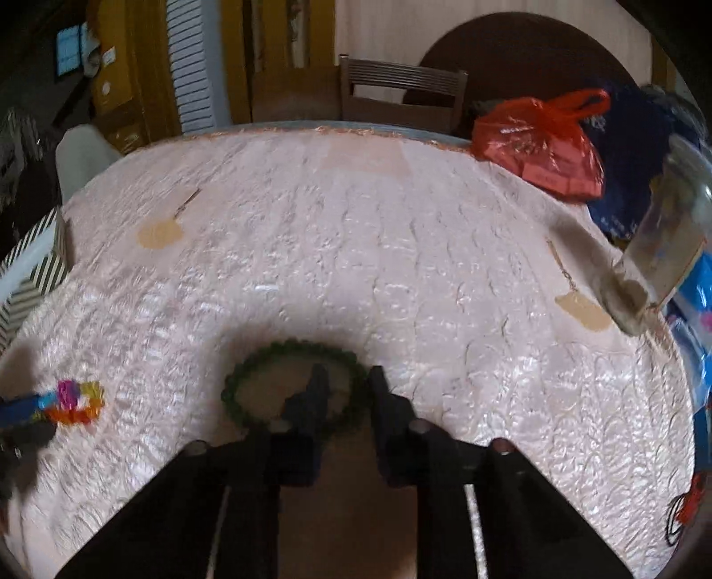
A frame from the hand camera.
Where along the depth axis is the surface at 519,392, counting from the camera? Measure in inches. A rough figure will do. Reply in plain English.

5 inches, roughly.

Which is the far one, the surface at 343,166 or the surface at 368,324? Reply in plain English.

The surface at 343,166 is farther.

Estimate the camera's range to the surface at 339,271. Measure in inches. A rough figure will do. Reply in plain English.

Estimated at 7 inches.

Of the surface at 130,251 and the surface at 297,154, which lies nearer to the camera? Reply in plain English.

It looks like the surface at 130,251 is nearer.

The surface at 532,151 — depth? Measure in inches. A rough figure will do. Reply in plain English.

11 inches, roughly.

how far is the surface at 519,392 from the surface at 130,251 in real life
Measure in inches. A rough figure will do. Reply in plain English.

13 inches

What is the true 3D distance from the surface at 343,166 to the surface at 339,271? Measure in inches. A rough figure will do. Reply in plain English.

Somewhere around 7 inches.

